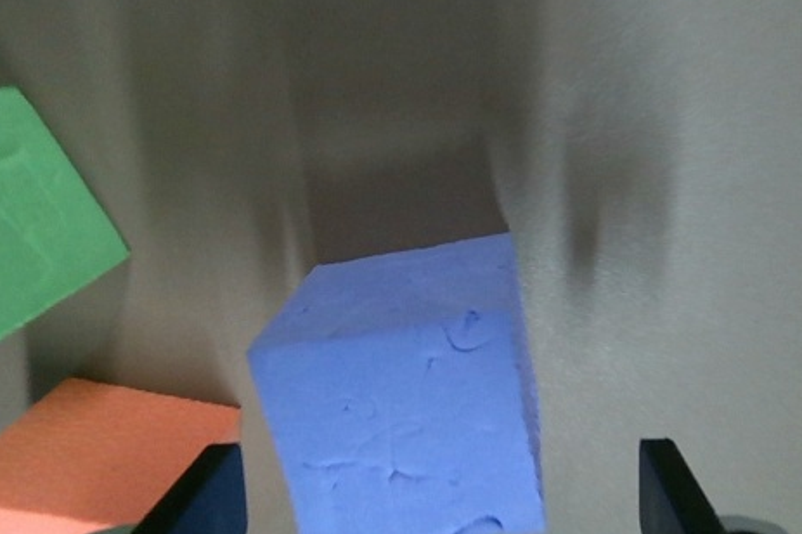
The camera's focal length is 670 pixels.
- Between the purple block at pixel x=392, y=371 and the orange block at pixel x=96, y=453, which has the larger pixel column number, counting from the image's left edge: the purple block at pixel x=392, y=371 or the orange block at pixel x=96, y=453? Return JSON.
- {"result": "the purple block"}
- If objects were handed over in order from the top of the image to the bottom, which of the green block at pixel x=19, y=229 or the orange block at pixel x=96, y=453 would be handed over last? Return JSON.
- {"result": "the orange block"}
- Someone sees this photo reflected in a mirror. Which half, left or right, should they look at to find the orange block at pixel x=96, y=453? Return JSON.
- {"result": "right"}
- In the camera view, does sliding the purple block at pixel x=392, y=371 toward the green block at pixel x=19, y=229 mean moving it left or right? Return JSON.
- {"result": "left"}
